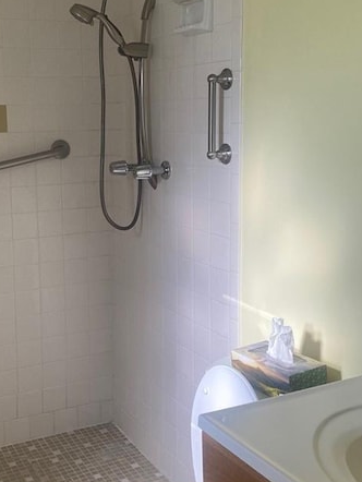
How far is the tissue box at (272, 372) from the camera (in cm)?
164.8
